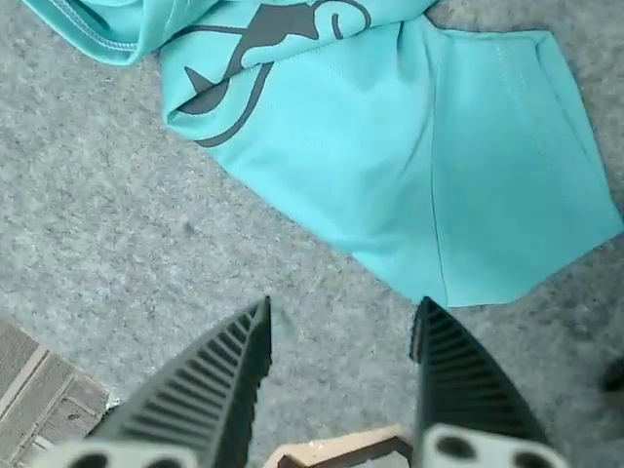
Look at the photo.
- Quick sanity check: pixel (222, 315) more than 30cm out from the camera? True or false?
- False.
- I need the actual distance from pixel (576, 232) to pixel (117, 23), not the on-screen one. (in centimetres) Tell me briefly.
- That's roughly 23.9cm.
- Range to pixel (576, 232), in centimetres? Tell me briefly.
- Around 21.8cm.
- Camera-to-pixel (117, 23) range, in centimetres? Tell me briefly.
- Estimated at 20.0cm.
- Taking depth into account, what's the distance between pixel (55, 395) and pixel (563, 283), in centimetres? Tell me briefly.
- Straight line: 126.5cm.
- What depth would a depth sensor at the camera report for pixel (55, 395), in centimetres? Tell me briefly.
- Pixel (55, 395) sits about 114.0cm away.
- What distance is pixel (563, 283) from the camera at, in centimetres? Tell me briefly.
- Pixel (563, 283) sits about 23.2cm away.
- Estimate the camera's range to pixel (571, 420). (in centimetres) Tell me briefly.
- I'd say 25.3cm.
